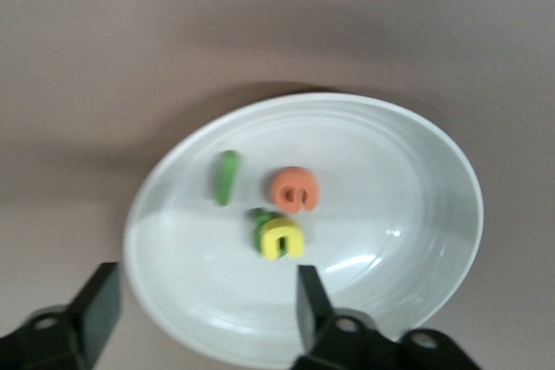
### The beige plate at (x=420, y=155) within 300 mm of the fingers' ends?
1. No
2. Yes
2

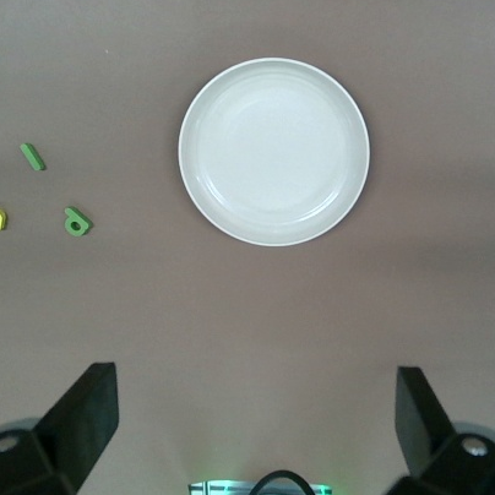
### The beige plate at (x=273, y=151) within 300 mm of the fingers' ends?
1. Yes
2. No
2

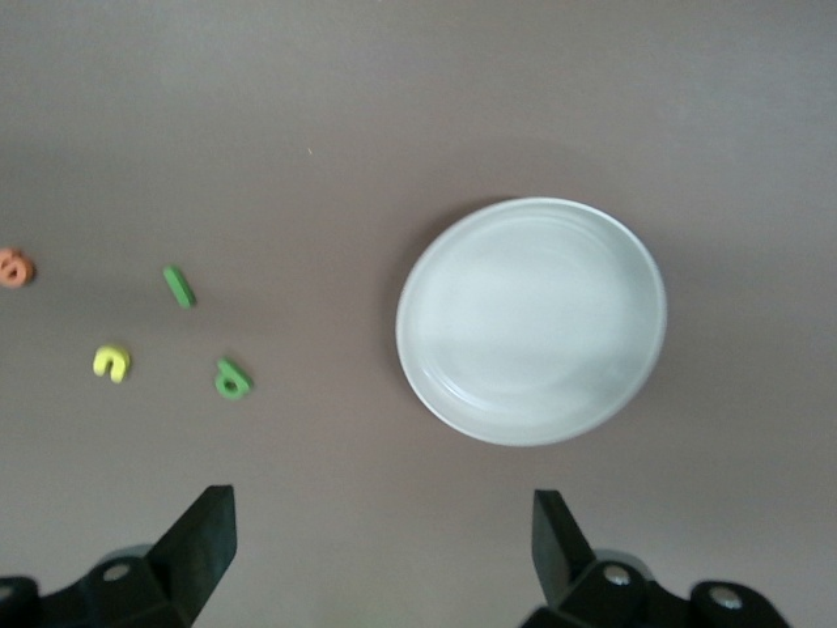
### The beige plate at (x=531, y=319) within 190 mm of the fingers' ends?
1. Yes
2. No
2

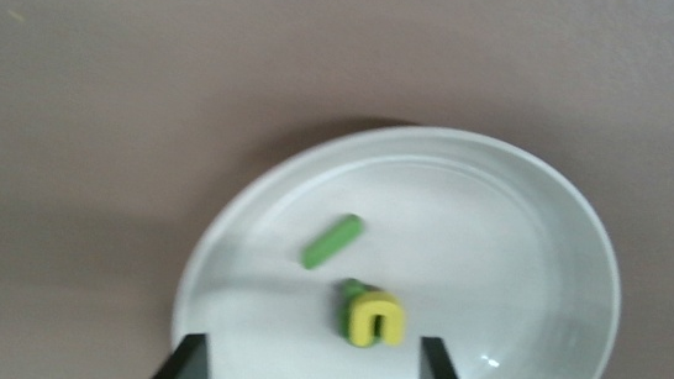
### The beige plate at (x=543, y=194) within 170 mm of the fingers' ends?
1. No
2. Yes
2

